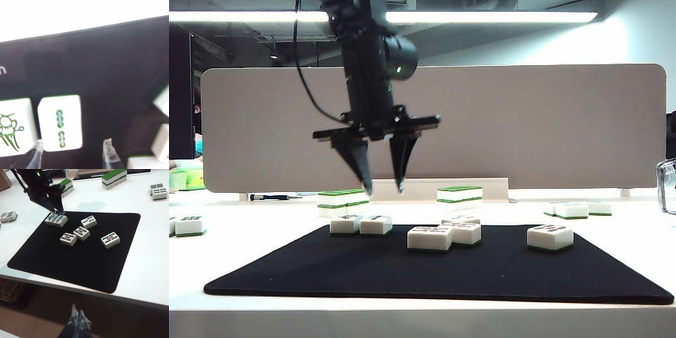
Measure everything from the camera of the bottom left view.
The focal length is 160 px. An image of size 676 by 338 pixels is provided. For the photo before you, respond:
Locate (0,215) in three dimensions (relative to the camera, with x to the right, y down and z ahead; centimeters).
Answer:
(-39.6, -18.1, 78.6)

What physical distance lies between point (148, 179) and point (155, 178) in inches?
1.15

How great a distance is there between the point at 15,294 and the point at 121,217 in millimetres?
1076

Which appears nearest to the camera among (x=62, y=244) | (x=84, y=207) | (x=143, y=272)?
(x=143, y=272)

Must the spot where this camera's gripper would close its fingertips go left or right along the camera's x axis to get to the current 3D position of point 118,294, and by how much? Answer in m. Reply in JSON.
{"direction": "right", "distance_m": 0.080}

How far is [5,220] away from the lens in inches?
28.25

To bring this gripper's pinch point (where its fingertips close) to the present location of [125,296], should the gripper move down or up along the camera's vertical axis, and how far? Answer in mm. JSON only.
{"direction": "down", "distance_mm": 56}

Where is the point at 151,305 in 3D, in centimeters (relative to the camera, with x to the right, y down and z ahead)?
(13.9, 10.7, 32.6)

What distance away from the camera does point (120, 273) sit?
38.4 centimetres

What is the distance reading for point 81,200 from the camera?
66.7 cm

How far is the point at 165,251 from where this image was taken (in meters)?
0.388

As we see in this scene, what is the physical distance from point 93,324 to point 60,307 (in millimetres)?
303

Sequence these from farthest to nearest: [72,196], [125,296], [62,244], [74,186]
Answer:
[74,186]
[72,196]
[62,244]
[125,296]

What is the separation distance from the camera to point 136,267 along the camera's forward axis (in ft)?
1.258

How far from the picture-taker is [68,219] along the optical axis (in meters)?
0.596

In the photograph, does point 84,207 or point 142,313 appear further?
point 142,313

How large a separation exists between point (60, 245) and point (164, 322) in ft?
2.940

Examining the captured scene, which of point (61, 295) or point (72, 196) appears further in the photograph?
point (61, 295)

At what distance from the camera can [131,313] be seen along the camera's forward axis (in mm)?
1103

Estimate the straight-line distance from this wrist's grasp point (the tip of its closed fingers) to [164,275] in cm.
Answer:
31.2

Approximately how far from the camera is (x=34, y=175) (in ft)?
1.432

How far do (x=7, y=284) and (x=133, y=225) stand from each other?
1142mm

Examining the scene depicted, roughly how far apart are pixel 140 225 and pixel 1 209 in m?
0.701

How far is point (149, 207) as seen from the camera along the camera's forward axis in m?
0.513

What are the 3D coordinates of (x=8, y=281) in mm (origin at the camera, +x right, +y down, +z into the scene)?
(-600, 218, 1305)

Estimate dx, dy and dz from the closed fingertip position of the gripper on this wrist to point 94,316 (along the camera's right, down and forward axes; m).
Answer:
(0.077, 0.419, 1.067)

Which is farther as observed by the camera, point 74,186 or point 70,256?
point 74,186
